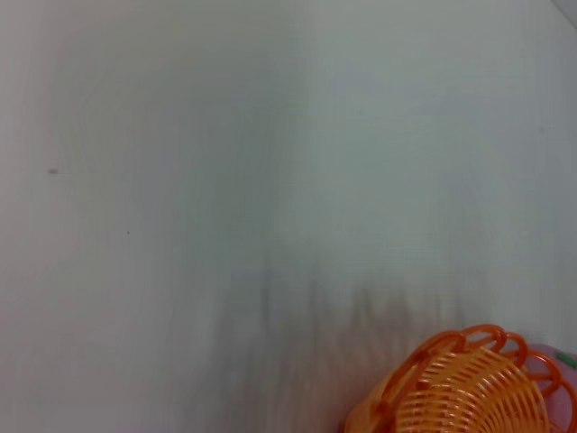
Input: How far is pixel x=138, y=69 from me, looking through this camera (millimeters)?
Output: 200 mm
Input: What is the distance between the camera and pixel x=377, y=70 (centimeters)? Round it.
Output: 31 cm
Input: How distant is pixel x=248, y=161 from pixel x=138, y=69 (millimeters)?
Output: 56 mm
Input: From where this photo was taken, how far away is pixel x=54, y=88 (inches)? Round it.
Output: 7 in
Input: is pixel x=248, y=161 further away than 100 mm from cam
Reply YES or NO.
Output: YES
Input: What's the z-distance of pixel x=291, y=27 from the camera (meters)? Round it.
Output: 0.26 m
